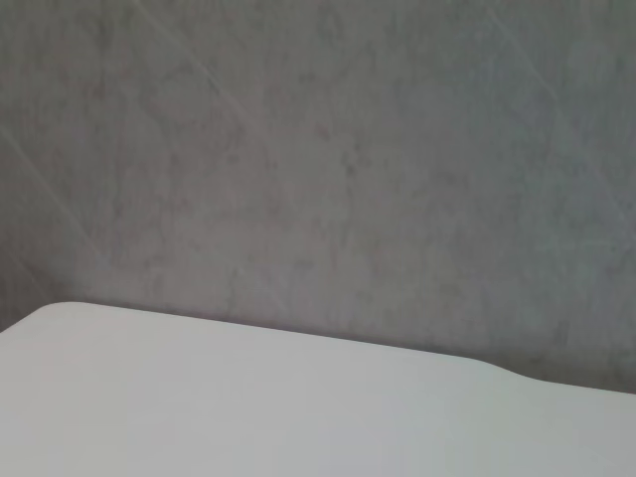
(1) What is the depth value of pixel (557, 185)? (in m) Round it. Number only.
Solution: 0.51
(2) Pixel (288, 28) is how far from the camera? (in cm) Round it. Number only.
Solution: 51
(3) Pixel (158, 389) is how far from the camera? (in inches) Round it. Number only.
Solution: 18
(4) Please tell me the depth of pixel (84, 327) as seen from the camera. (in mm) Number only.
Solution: 539
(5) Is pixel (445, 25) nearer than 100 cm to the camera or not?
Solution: Yes.
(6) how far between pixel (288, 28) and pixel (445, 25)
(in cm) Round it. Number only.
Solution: 13
